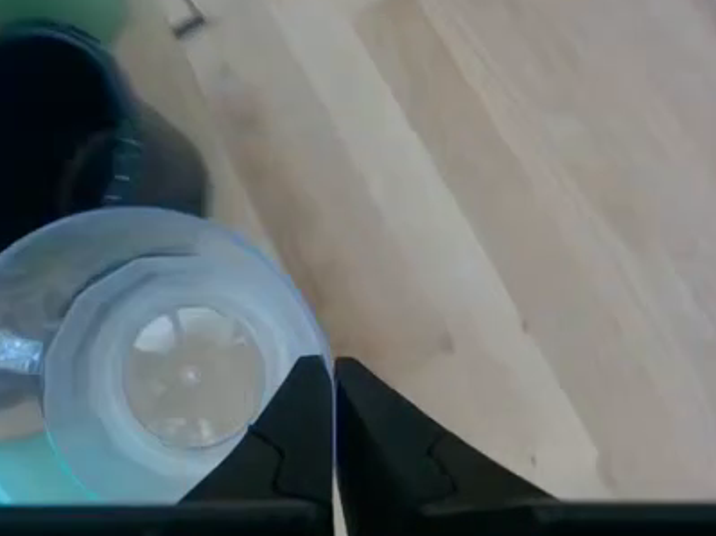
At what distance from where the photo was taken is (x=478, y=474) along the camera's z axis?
0.065 metres

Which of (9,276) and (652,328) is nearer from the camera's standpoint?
(9,276)

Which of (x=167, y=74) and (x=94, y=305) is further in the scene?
(x=167, y=74)

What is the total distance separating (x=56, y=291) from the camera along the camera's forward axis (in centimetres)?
12.9

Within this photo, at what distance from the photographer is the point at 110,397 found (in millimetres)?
139

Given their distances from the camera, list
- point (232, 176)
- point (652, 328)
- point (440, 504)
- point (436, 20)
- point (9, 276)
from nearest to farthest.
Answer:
point (440, 504) → point (9, 276) → point (232, 176) → point (652, 328) → point (436, 20)

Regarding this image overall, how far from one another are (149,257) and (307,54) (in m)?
0.346

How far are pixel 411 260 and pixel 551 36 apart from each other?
177 millimetres

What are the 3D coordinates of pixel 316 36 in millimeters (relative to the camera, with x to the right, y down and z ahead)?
(-33, -174, 442)

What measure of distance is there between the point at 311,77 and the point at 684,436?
0.342 metres

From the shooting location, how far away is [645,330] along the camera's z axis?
38.3 cm

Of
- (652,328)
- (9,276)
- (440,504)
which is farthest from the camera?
(652,328)

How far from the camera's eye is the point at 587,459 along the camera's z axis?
377 millimetres

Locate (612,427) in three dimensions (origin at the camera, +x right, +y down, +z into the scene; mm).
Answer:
(155, 99, 378)

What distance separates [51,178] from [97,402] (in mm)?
174

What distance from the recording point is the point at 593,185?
39.9 centimetres

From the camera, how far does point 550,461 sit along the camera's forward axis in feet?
1.246

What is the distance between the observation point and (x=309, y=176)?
1.409 ft

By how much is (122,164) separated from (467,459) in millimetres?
170

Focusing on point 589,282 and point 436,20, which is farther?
point 436,20

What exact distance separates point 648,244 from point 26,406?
0.371 m

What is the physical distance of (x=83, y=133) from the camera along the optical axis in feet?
0.870

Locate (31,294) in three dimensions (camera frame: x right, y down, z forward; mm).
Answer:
(-76, 6, 126)
